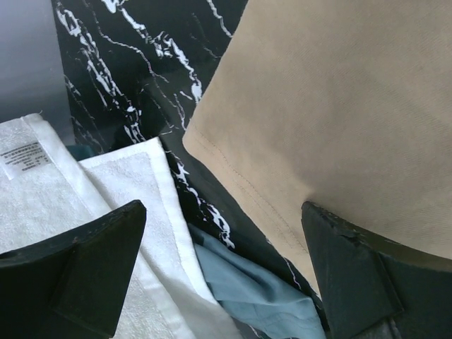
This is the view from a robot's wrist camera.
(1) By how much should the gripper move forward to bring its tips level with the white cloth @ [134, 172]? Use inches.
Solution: That'd be 3.1 inches.
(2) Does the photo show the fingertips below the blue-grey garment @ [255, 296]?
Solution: No.
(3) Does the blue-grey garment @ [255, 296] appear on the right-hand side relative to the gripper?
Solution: Yes.
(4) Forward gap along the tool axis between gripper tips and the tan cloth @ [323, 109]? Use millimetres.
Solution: Looks like 10 millimetres.
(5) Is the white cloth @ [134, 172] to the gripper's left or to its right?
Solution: Should be left.
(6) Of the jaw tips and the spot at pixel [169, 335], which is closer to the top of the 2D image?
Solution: The jaw tips are closer to the top edge than the spot at pixel [169, 335].
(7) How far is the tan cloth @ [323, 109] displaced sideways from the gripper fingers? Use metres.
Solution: From here, 0.041 metres right.
